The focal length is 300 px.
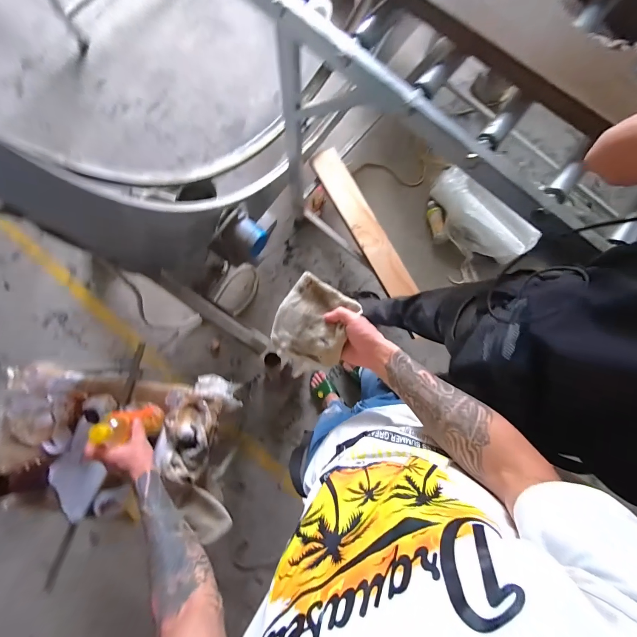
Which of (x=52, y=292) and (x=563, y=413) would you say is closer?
(x=563, y=413)

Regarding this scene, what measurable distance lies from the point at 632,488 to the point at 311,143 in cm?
133.8

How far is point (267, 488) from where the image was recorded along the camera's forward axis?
1.29 metres

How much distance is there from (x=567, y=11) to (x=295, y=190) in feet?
2.66

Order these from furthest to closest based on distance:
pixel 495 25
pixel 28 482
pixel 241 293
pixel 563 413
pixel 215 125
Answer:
pixel 215 125
pixel 241 293
pixel 28 482
pixel 495 25
pixel 563 413

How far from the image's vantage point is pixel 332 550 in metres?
0.28

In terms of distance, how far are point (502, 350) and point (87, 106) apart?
184.2 centimetres

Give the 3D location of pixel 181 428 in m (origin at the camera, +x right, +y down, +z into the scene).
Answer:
(-0.311, 0.250, 0.691)

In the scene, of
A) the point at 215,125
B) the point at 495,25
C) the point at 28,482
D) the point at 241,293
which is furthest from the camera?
the point at 215,125

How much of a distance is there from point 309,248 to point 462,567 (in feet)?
4.31

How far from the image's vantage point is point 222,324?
105.2 cm

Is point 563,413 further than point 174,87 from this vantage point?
No

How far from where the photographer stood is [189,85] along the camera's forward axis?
4.698 ft

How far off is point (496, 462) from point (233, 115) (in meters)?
1.75

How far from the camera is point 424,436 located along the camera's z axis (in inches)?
17.42

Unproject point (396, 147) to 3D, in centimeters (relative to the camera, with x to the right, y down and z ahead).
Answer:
(35.1, -76.3, 135.7)

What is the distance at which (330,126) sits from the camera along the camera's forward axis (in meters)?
1.24

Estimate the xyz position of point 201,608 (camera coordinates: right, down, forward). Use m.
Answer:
(-0.147, 0.365, 0.382)

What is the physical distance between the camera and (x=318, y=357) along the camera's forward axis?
52.3 cm

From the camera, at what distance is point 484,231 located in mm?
1336

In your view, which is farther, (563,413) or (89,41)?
(89,41)

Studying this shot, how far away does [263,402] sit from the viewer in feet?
4.29

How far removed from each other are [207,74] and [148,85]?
0.27 meters
